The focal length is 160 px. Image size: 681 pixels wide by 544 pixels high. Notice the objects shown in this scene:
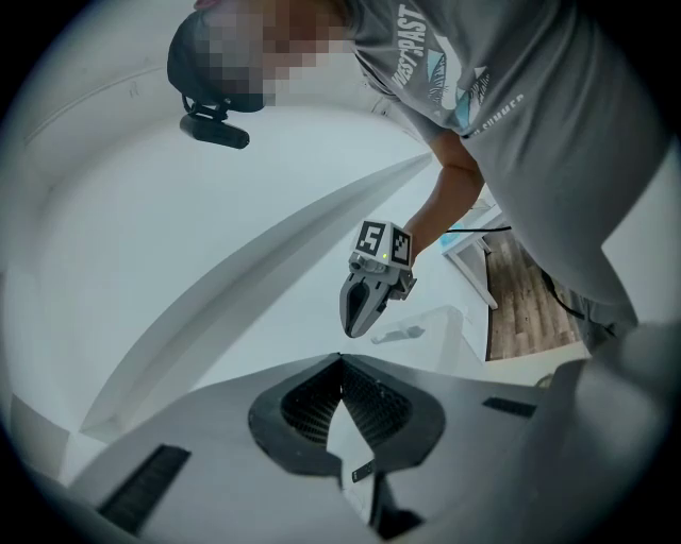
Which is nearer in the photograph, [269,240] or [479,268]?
[269,240]

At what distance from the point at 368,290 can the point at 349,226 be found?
1.894 ft

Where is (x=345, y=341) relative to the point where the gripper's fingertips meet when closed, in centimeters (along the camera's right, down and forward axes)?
(0.6, 18.8, 41.9)

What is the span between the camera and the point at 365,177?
819mm

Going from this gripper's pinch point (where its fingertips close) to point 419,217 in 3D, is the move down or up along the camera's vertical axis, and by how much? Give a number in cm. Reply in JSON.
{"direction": "up", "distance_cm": 16.3}

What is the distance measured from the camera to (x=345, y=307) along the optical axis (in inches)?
11.32

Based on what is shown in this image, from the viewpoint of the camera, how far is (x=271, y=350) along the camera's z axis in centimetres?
43.9

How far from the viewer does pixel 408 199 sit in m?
1.183

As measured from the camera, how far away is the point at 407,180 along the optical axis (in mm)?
1395

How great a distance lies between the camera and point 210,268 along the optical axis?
330 mm

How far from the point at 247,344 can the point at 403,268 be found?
1.560 feet

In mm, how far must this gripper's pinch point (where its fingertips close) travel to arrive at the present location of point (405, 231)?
212

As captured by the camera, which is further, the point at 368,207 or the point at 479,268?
the point at 479,268

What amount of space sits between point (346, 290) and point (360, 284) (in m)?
0.031

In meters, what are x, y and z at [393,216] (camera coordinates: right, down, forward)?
(0.334, -0.360, 0.976)

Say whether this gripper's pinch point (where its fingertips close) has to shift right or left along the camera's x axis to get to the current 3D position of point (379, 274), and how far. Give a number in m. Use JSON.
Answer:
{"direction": "right", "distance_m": 0.055}

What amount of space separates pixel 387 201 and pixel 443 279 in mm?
640

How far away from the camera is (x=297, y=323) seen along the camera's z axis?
503mm

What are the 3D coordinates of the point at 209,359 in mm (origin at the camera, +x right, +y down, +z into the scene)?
(-386, 258, 357)

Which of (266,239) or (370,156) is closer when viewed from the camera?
(266,239)

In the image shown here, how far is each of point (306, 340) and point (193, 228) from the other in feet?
1.546

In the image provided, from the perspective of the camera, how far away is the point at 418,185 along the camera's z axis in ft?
4.750

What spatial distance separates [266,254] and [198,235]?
245 millimetres

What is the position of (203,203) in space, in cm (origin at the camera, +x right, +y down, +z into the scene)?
(-41.0, -20.6, 37.2)

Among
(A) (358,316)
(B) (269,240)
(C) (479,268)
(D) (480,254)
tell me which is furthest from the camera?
(D) (480,254)

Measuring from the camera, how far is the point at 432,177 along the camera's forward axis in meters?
1.835

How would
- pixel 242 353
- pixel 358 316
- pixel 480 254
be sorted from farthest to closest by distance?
pixel 480 254 → pixel 242 353 → pixel 358 316
